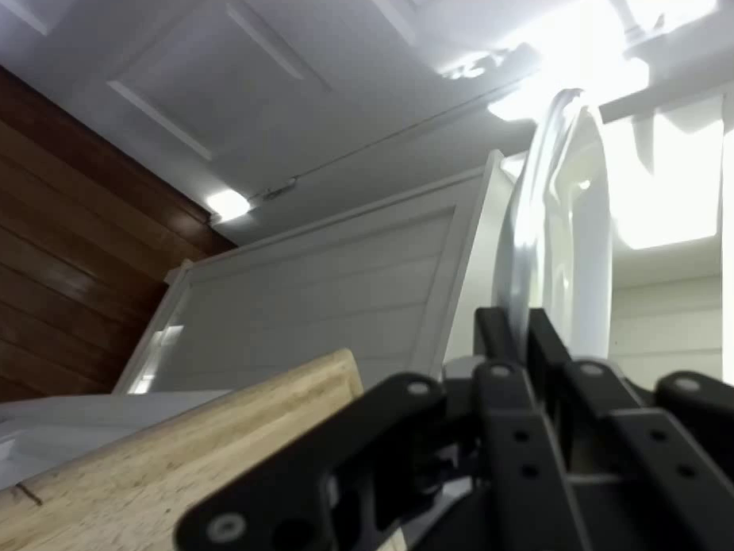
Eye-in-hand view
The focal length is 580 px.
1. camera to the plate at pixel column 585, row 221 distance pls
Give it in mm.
234 mm
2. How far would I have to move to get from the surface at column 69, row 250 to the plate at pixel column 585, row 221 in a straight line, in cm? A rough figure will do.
116 cm
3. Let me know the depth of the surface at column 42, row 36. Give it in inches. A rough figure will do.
40 in
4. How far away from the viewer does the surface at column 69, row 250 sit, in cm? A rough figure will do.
119 cm
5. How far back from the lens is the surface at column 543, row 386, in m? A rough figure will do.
0.14 m
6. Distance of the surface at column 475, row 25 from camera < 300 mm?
no
